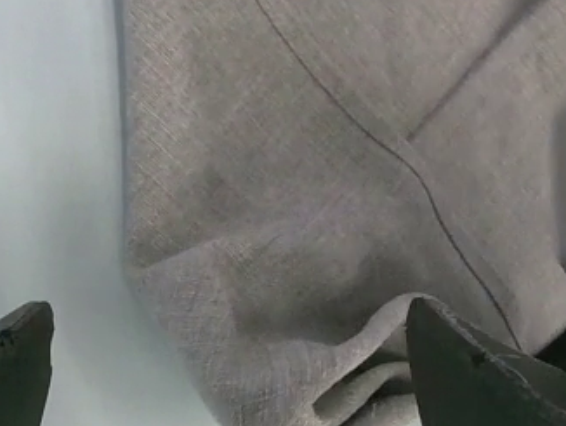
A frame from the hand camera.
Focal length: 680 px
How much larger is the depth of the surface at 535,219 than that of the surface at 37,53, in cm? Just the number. 8.4
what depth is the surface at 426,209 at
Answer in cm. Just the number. 26.0
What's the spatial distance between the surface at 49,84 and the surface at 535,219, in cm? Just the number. 19.8
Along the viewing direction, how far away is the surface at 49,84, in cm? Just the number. 20.2
